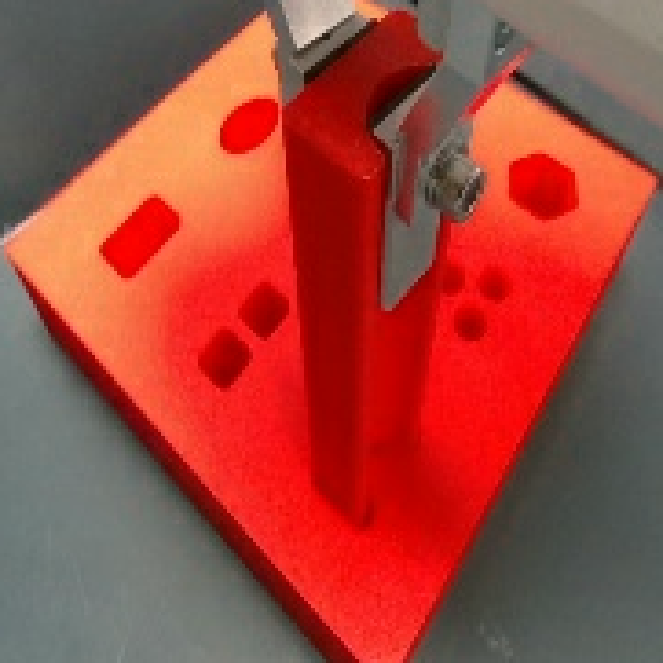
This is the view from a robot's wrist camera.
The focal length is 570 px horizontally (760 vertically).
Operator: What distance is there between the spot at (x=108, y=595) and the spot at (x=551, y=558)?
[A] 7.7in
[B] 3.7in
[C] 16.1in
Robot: [A]
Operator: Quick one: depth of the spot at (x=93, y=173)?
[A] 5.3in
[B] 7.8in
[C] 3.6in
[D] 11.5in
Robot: [D]
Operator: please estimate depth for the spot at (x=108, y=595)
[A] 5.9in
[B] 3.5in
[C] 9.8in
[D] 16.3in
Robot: [C]
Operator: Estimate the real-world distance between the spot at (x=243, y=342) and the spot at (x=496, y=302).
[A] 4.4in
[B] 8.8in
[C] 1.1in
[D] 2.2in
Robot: [A]
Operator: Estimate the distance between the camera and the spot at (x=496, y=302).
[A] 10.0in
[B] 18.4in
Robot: [A]
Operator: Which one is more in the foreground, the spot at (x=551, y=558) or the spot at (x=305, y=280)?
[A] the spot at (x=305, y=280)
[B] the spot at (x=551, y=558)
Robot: [A]
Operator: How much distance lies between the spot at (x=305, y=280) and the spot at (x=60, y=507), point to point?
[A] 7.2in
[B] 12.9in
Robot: [A]
